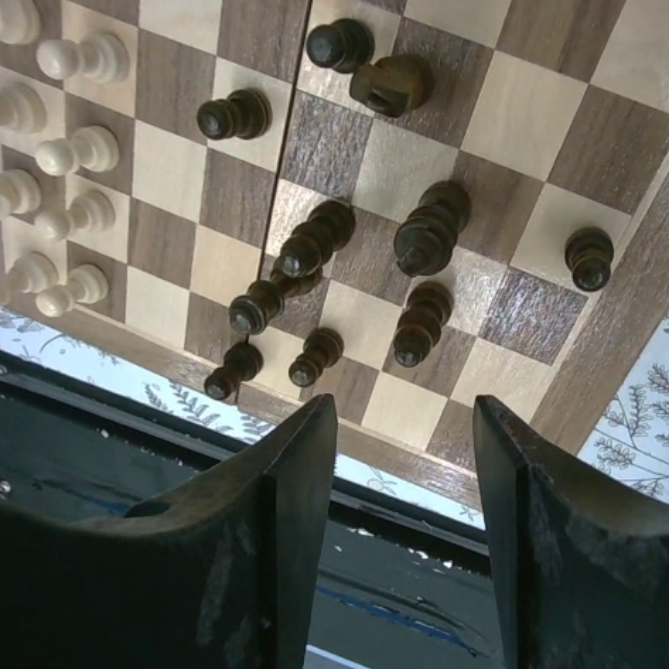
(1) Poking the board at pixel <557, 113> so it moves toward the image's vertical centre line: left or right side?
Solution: Right.
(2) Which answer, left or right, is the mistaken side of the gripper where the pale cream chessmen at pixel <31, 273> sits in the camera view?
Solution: Right.
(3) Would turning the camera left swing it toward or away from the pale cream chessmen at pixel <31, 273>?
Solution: Toward.
